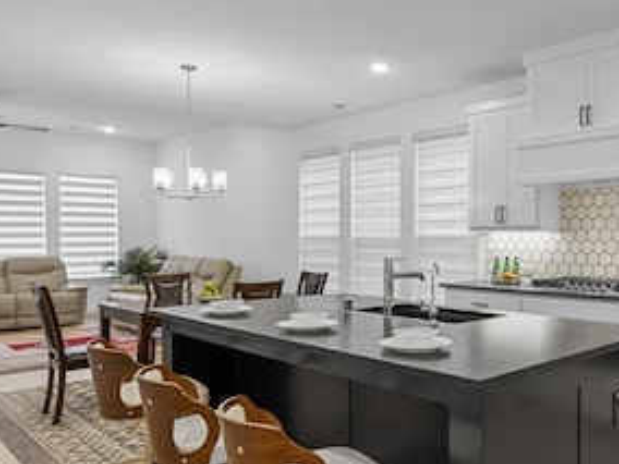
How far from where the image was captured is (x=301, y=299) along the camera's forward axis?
12.8ft

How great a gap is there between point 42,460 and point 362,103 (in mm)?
4646

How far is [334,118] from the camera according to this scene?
7852 millimetres

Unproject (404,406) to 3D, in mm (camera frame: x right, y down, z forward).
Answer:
(394, 709, 2504)

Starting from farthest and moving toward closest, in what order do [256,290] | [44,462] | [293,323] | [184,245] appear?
[184,245]
[256,290]
[44,462]
[293,323]

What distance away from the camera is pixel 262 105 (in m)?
7.43

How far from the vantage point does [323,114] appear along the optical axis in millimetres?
7723

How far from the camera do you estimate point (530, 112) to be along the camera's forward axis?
190 inches

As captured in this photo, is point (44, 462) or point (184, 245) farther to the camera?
point (184, 245)

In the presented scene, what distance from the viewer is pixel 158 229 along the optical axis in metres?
11.3

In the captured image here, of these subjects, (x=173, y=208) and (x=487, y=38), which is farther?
(x=173, y=208)

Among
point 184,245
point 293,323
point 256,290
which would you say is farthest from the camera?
point 184,245

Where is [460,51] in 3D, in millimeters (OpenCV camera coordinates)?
(1245, -1456, 5043)

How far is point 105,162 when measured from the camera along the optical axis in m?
10.8

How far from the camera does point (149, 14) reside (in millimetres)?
4664

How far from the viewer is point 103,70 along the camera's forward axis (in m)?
6.30

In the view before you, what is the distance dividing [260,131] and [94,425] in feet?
16.3

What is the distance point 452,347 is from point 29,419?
3.81 meters

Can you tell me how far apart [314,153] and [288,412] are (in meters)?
5.33

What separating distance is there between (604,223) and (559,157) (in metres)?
0.73

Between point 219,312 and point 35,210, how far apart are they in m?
8.01

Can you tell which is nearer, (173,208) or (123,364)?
(123,364)

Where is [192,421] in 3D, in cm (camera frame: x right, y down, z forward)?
(-42, 72, 247)
